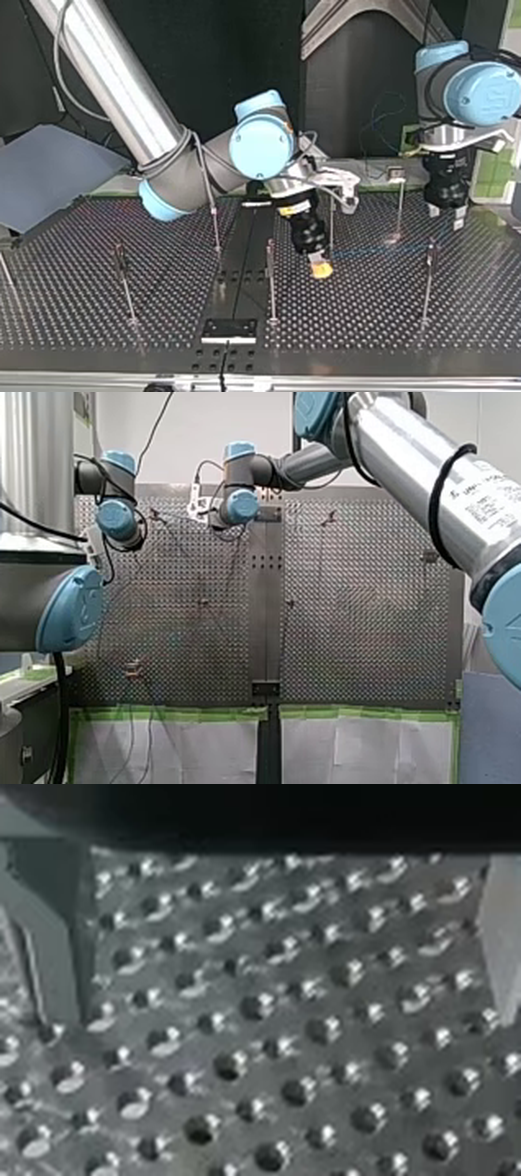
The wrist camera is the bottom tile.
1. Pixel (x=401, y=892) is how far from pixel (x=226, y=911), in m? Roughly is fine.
0.05 meters
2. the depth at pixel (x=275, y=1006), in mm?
330 millimeters
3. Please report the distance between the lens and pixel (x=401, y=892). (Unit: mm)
350 millimeters
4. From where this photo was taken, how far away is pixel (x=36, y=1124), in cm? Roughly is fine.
31 centimeters
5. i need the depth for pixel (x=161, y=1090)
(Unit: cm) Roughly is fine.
32 centimeters
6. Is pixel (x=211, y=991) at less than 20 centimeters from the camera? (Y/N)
N
